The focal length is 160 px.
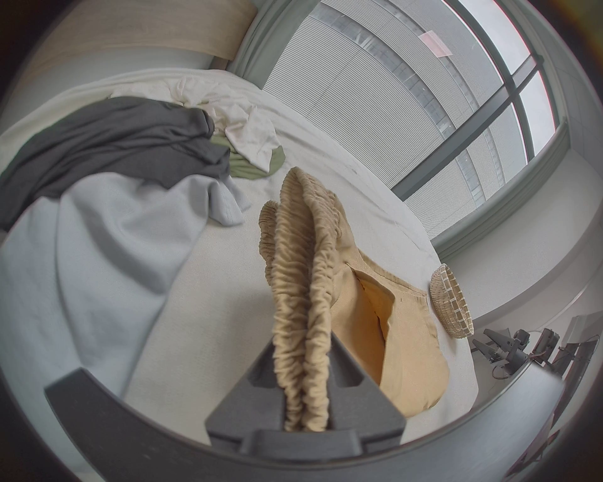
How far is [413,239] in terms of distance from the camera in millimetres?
659

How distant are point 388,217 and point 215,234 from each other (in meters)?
0.57

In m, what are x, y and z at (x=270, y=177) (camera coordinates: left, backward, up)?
(0.053, -0.272, 0.111)

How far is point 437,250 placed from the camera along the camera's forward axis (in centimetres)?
141.9

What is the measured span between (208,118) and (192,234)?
0.16 m

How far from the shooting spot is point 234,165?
21.8cm

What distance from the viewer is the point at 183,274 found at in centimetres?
12.1

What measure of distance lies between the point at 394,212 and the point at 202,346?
0.80 meters

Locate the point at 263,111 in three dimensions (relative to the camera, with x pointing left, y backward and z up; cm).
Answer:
(12.6, -44.8, 43.4)

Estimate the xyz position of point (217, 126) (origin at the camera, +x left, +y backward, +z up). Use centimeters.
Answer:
(13.4, -21.2, 18.5)

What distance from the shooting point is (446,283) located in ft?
1.21

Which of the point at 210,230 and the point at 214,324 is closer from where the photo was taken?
the point at 214,324

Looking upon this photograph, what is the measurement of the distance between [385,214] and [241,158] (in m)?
0.51

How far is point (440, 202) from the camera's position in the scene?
46.59 inches

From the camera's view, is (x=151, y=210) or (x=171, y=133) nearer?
(x=151, y=210)

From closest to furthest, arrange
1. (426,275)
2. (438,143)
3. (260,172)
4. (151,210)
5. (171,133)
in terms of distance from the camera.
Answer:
(151,210) < (171,133) < (260,172) < (426,275) < (438,143)

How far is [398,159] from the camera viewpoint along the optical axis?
43.85 inches

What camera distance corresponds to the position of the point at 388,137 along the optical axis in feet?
3.29

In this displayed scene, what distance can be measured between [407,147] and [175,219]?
1.50 m

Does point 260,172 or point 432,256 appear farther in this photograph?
point 432,256

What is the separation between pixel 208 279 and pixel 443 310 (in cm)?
57.7

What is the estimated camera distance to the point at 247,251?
172 millimetres

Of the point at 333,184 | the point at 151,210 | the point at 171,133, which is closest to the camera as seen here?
the point at 151,210
